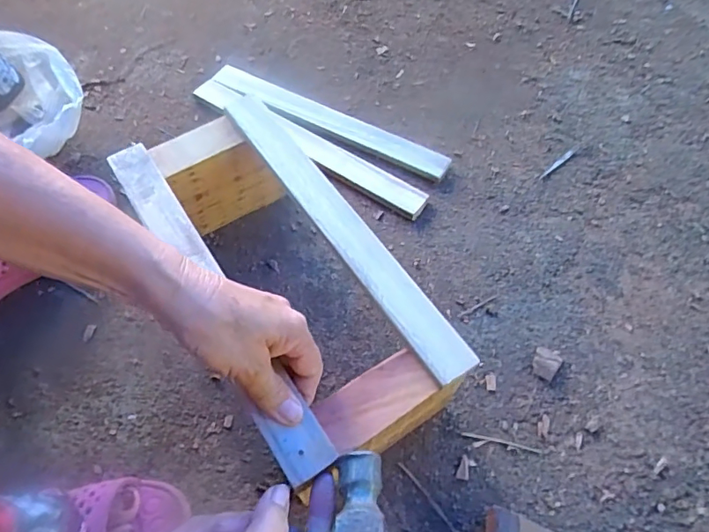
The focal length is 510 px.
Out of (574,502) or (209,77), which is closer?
(574,502)

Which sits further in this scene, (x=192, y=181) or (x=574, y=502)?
(x=192, y=181)

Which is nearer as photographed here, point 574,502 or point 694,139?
point 574,502

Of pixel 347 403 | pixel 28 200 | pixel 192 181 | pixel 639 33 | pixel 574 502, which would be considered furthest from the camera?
pixel 639 33

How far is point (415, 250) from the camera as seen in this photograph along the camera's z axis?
0.55 meters

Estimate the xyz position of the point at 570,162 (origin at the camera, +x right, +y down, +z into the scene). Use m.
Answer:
(0.257, -0.123, 0.611)

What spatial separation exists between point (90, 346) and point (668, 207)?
0.63 metres

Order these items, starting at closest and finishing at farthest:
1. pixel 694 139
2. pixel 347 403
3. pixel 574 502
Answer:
pixel 347 403
pixel 574 502
pixel 694 139

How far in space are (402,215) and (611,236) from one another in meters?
0.23

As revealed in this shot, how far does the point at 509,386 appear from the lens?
1.558 ft

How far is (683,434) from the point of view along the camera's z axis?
1.501ft

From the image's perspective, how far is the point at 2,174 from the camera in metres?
0.27

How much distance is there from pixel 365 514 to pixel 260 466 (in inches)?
6.48

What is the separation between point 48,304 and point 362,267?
13.45 inches

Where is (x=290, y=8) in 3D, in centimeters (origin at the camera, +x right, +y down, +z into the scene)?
(-9.8, -39.2, 78.2)

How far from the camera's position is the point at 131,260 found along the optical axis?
0.28m

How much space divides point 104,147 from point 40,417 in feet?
1.11

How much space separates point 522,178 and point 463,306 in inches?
7.48

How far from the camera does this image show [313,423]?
1.129ft

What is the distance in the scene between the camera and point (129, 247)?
0.28 m

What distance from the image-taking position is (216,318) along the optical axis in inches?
11.57

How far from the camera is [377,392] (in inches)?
14.29

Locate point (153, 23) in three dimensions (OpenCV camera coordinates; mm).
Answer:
(-300, -363, 767)
